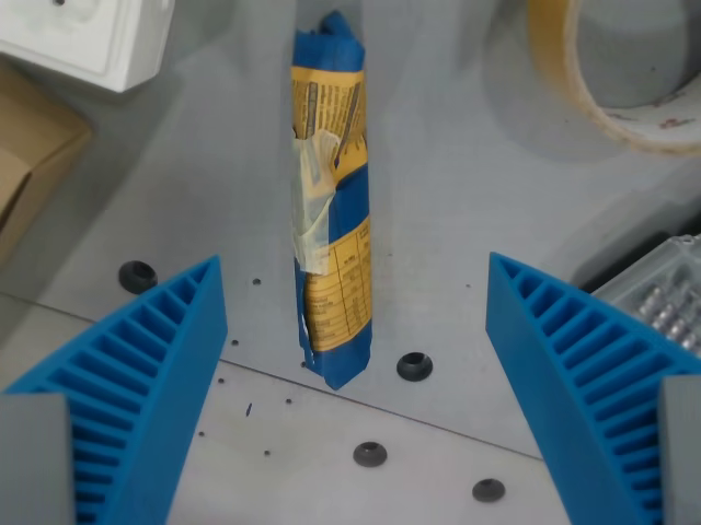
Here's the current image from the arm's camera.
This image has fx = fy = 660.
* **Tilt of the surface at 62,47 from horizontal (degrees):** 12
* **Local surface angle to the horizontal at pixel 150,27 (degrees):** 88
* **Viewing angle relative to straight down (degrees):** 26
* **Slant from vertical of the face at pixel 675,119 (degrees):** 0
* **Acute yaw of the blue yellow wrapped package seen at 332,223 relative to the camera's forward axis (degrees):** 1
